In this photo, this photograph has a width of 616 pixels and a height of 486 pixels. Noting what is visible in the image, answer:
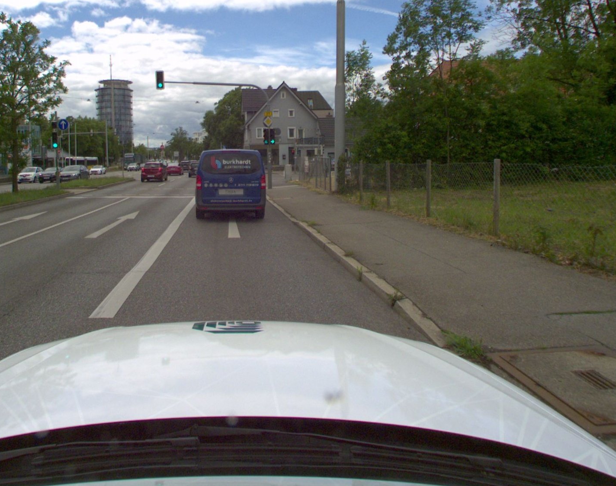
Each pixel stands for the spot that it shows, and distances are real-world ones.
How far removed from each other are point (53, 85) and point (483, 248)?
1551 cm

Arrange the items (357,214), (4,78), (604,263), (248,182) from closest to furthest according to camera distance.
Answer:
1. (604,263)
2. (248,182)
3. (357,214)
4. (4,78)

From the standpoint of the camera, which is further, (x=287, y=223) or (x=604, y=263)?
(x=287, y=223)

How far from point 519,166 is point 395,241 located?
11.4m

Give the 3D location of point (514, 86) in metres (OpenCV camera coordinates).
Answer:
(7.09, -5.49, 15.76)

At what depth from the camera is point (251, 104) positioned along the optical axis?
5844 centimetres

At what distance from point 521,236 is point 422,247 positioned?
1.39m

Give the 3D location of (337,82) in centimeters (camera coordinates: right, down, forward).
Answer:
(108, -599, 1570)

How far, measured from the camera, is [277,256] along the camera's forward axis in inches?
274

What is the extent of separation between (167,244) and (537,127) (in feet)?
48.4

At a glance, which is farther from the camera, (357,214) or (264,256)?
(357,214)

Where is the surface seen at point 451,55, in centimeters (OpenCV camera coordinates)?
(498, -654, 1522)

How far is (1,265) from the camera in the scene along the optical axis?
5.71 meters

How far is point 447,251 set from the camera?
6.97 m

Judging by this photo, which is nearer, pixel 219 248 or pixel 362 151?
pixel 219 248

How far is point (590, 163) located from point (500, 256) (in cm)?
1347

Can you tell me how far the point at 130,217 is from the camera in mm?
11088

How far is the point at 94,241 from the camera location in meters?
7.72

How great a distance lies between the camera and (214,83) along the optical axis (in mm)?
20940

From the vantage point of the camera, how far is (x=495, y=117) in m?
15.9

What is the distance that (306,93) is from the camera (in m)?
74.7

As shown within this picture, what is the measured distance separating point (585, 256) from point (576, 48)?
2188cm

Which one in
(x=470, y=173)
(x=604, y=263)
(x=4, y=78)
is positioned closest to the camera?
(x=604, y=263)
